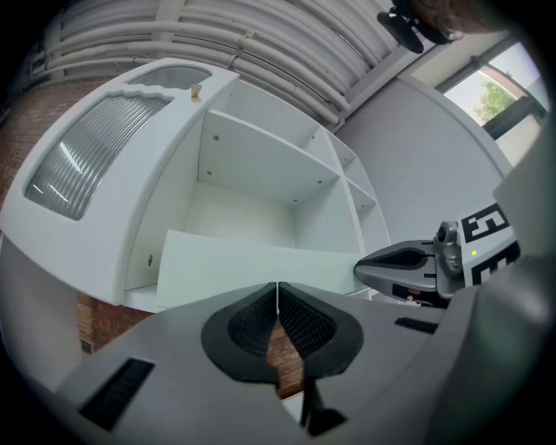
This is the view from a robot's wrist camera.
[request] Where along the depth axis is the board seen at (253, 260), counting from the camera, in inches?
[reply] 4.6
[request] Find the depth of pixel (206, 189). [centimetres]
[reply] 38.7
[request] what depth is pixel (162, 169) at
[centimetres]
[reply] 12.0
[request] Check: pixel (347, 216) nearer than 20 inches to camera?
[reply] yep
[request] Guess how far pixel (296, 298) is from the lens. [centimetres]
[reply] 7.9
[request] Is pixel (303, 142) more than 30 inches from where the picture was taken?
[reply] nope
